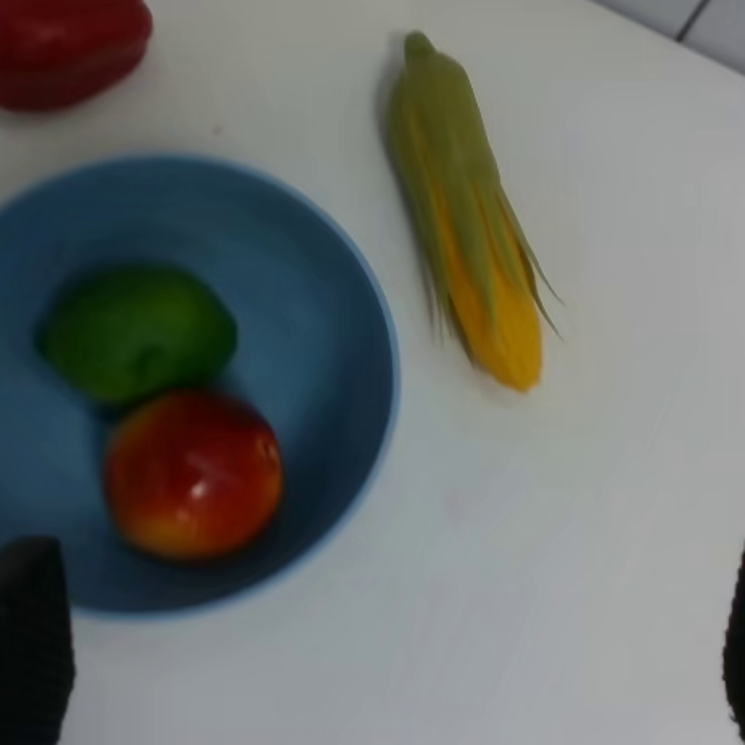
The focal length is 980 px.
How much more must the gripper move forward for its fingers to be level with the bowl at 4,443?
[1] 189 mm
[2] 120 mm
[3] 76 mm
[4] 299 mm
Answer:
[4] 299 mm
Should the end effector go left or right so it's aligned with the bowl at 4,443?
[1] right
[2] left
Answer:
[2] left
